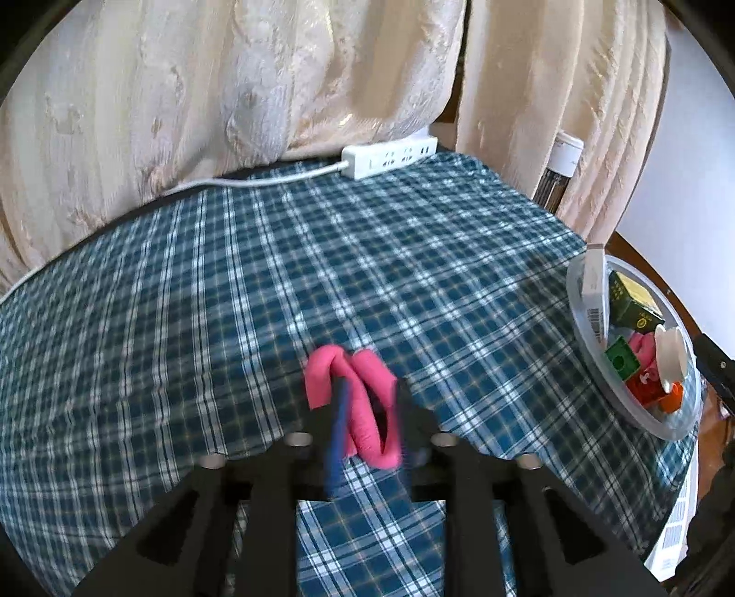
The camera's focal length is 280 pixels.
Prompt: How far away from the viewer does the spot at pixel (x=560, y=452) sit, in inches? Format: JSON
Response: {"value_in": 5.7}

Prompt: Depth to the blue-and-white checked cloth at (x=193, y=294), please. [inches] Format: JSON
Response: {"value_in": 8.6}

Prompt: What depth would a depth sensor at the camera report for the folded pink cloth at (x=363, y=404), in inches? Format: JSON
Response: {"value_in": 5.9}

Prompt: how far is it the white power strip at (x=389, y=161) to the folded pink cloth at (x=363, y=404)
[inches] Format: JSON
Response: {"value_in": 14.2}

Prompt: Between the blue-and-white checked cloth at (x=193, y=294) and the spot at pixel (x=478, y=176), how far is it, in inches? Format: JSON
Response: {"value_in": 17.6}

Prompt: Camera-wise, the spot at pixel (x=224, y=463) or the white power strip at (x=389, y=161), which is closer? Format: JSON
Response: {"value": "spot at pixel (x=224, y=463)"}

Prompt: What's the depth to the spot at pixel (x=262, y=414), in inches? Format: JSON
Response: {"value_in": 6.3}

